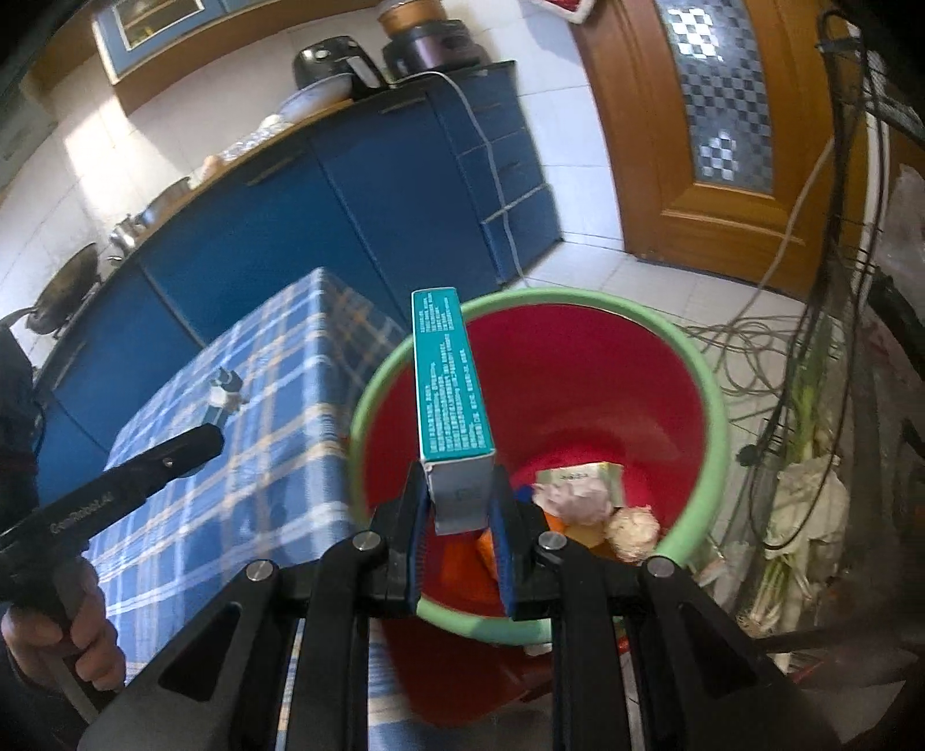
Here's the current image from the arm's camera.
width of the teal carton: 2.0 cm.
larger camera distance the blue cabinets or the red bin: The blue cabinets.
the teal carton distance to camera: 11.0 cm.
